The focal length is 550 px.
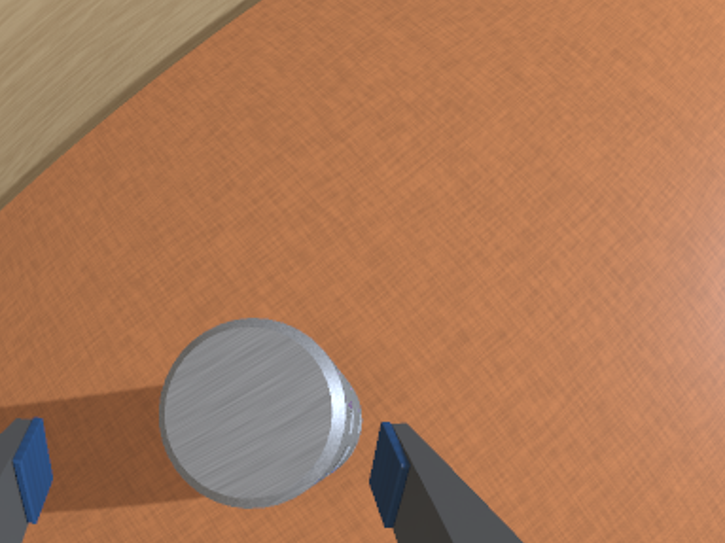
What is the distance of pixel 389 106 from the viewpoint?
0.343 meters

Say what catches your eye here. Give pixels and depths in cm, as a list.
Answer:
- can (256, 413): 17.4 cm

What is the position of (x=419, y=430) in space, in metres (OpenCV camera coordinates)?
(0.033, 0.084, 0.287)

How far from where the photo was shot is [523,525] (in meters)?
0.269

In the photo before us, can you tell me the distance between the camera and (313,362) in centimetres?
17.8

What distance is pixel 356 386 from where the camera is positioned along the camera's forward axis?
29.5cm

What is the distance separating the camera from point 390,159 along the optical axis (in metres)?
0.332

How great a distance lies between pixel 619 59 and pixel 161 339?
1.186ft

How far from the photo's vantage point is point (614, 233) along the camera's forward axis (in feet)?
1.021

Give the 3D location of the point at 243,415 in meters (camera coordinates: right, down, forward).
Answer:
(-0.038, 0.048, 0.174)

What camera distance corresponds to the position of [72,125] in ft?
2.086

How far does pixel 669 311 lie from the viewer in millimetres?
296
